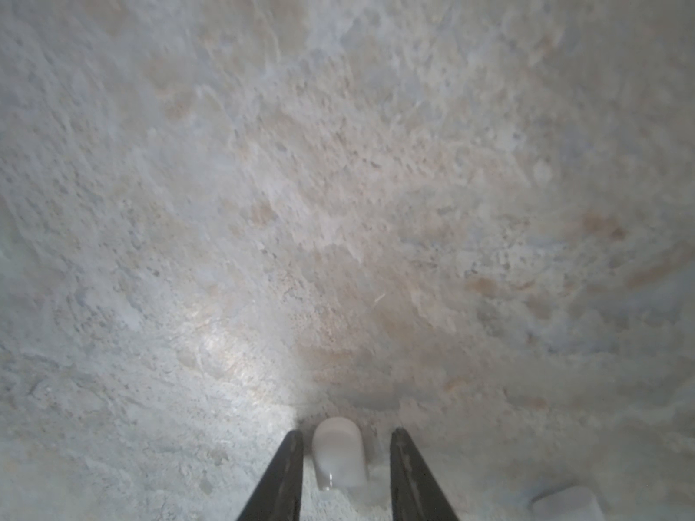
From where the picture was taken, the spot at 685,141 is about 7.6cm away.
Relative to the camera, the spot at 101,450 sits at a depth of 10.0cm.
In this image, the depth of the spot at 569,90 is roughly 7.6cm.
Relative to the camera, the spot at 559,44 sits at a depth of 7.4cm.
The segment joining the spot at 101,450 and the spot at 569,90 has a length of 17.8cm.
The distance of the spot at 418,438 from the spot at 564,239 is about 7.1cm.
